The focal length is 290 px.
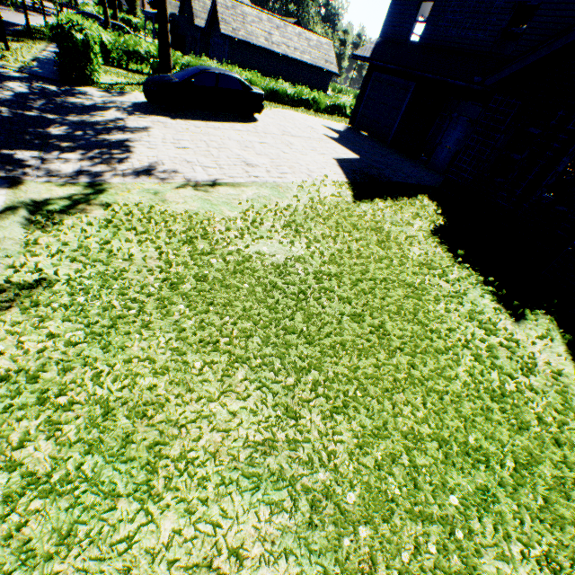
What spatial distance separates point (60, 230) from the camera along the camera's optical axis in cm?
484

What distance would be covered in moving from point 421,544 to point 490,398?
2.06m

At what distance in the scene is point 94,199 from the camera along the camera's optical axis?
5891 mm

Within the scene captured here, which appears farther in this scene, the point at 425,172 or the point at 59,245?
the point at 425,172

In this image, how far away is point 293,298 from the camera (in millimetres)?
4477

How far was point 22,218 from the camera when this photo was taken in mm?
4762

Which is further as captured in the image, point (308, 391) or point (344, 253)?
point (344, 253)

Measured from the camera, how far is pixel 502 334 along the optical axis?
4.89 metres

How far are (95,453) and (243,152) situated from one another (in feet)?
29.9

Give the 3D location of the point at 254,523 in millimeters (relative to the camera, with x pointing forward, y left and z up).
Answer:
(2543, 290, -2086)

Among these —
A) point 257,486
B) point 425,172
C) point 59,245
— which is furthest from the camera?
point 425,172

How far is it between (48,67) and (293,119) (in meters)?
11.4

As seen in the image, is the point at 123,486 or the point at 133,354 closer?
the point at 123,486

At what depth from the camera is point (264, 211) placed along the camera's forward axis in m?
6.84

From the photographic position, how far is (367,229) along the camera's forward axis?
719 centimetres

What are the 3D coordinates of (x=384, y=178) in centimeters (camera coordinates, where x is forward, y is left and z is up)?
(998, -338, 379)

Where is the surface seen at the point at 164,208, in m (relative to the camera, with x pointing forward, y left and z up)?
(6.07, 2.59, 1.66)

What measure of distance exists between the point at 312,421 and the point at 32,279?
4.18m

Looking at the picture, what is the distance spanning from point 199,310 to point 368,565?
3296mm

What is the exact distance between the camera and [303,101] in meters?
24.8

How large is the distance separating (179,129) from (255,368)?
32.5ft

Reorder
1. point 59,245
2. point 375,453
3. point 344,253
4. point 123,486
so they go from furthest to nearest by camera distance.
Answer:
point 344,253, point 59,245, point 375,453, point 123,486

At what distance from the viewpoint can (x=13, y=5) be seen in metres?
12.4
